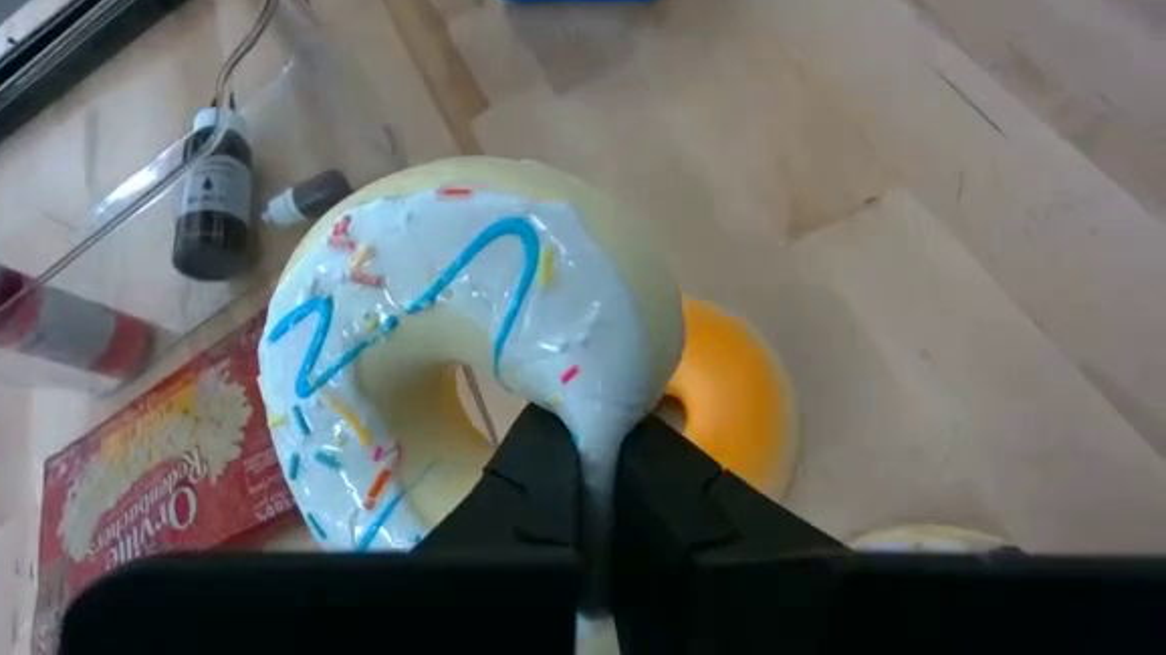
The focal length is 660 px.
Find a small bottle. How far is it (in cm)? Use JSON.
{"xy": [61, 329], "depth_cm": 30.6}
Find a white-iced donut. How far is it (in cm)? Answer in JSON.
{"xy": [477, 265], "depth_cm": 8.9}
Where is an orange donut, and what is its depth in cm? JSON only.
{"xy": [729, 385], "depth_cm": 19.9}
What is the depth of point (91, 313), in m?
0.317
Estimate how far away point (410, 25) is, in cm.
37.3
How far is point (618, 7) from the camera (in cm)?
31.5
